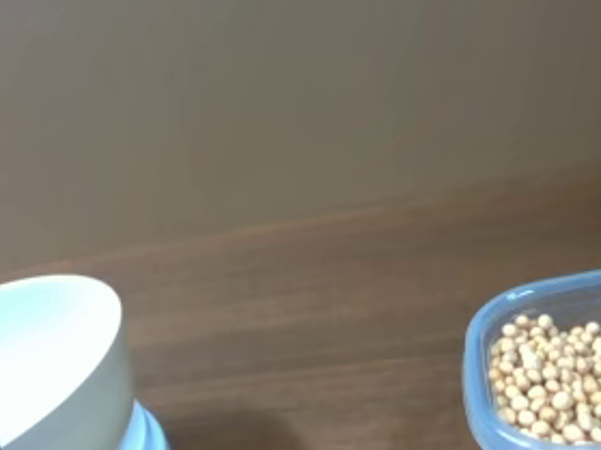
Which is closest to the camera between the spot at 576,330 and the spot at 563,143?
(A) the spot at 563,143
(B) the spot at 576,330
(B) the spot at 576,330

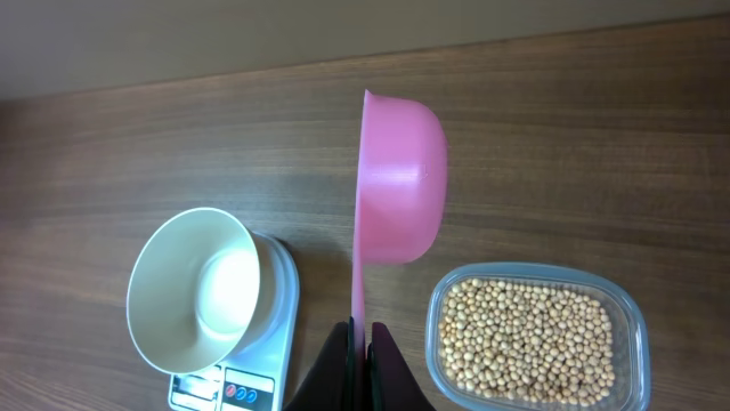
Which is closest to the camera between the spot at 19,182 and the spot at 514,363?
(A) the spot at 19,182
(B) the spot at 514,363
(B) the spot at 514,363

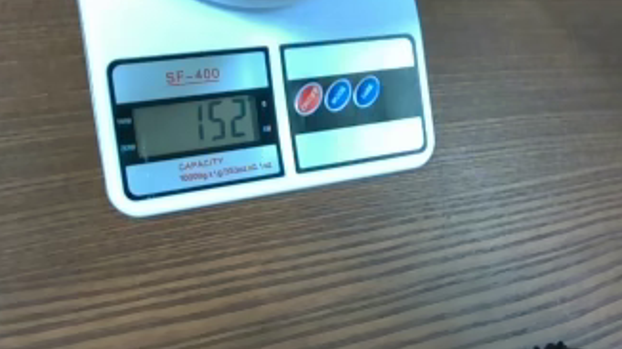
Which is closest to the camera between the spot at 403,77 and the spot at 25,243?
(A) the spot at 403,77
(B) the spot at 25,243
(B) the spot at 25,243

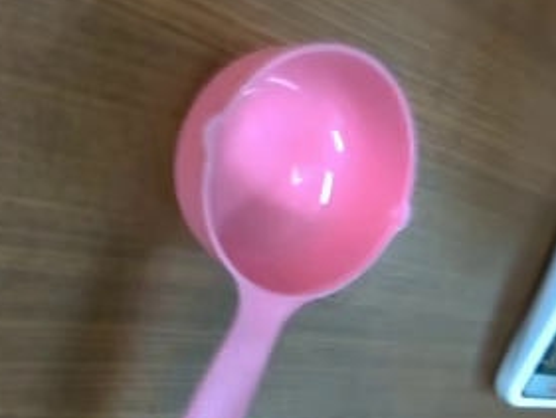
Which is closest to the camera between the spot at 335,96 and the spot at 28,88?
(A) the spot at 335,96
(B) the spot at 28,88
(B) the spot at 28,88

